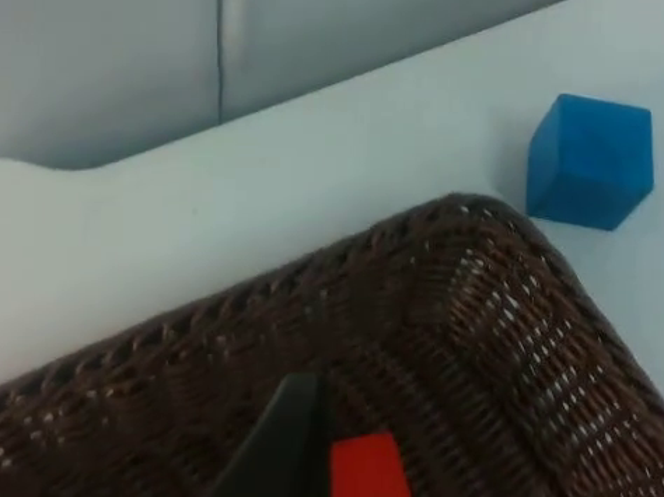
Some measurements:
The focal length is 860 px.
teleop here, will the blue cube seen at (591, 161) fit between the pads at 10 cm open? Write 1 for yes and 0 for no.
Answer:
1
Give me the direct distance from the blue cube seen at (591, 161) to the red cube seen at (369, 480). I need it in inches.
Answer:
7.7 in
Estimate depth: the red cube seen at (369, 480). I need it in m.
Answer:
0.316 m
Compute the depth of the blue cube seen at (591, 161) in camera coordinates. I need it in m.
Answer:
0.422 m
